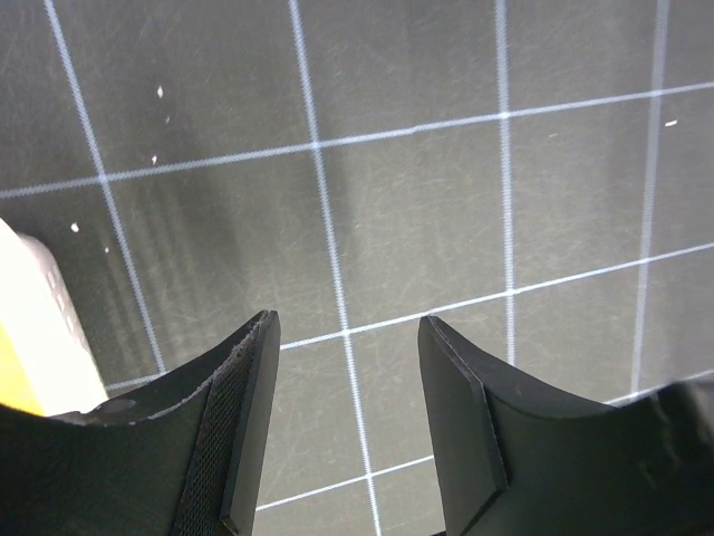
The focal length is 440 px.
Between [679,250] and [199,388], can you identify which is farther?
[679,250]

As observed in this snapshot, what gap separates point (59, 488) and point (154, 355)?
211mm

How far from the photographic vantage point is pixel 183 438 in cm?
6.6

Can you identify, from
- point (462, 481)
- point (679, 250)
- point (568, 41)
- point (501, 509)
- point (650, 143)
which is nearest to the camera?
point (501, 509)

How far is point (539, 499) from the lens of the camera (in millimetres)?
61

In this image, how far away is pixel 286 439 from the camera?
272 millimetres

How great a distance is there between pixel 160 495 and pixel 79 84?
7.97 inches

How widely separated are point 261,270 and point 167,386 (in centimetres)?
15.7

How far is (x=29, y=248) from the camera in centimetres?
19.0

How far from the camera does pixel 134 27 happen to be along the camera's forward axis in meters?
0.194

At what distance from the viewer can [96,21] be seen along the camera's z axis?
191mm

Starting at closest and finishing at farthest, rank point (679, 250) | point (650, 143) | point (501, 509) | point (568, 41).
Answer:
point (501, 509)
point (568, 41)
point (650, 143)
point (679, 250)

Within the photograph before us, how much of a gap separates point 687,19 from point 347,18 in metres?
0.206

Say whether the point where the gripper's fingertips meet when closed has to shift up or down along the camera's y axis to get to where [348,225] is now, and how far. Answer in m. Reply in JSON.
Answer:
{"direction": "up", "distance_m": 0.043}

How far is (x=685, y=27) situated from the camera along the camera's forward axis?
258mm

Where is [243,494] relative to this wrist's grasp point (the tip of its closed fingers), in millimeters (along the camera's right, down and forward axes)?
(-23, 34, -48)

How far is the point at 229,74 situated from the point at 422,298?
16.1cm

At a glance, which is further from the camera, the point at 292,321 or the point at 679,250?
the point at 679,250

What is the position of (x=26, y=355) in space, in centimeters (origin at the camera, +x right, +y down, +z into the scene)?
(-13.5, 3.5, 17.6)

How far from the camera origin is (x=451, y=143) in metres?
0.244

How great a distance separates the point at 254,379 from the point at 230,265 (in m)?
0.132

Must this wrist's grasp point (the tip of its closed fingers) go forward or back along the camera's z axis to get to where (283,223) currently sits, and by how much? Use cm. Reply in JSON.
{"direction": "forward", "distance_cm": 8.5}

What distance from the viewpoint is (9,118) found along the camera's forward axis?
193 millimetres

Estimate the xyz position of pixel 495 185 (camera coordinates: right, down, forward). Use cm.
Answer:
(8.1, -5.0, 25.7)

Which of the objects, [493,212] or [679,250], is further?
[679,250]

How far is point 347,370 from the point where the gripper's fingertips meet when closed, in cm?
12.6

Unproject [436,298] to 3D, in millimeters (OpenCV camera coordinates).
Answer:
(48, 17, 269)
